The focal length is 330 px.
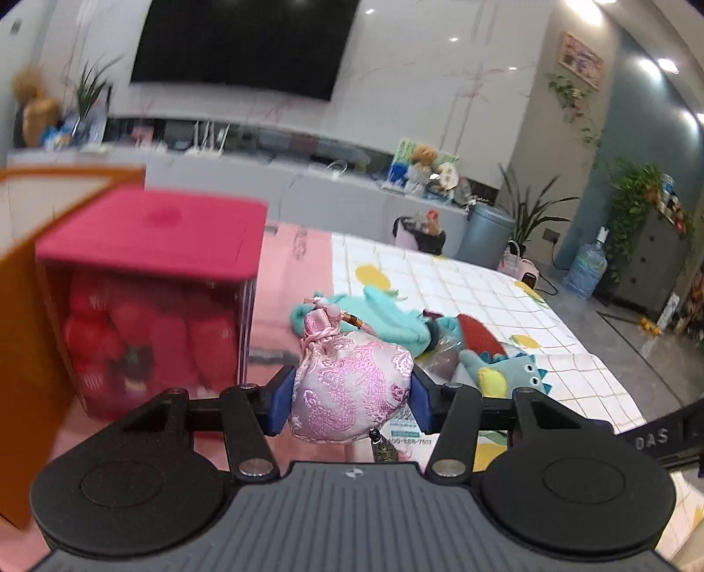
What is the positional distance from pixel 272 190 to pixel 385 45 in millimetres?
1026

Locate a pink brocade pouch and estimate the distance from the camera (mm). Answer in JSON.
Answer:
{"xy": [352, 390], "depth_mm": 124}

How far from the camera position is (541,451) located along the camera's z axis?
5.7 centimetres

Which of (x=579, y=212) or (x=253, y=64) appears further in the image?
(x=579, y=212)

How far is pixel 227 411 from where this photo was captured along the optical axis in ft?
0.28

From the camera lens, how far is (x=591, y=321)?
1.74 m

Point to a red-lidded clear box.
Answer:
(150,299)

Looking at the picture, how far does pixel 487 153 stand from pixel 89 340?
6.931ft

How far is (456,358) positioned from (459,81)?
1.88 meters

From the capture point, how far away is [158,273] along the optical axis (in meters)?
0.12

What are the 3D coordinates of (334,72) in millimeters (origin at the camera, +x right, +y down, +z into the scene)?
(-97, -1128, 1399)

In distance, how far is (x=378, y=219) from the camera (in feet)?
5.50

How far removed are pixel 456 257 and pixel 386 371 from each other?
1735mm

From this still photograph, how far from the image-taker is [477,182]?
1.88 metres

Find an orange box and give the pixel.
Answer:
(27,343)

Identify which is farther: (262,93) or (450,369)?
(262,93)

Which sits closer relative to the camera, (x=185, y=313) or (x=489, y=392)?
(x=185, y=313)

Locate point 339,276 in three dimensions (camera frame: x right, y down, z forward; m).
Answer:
(-0.018, -0.023, 0.416)

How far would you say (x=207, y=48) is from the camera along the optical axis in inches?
48.37

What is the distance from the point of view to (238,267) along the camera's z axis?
0.462ft
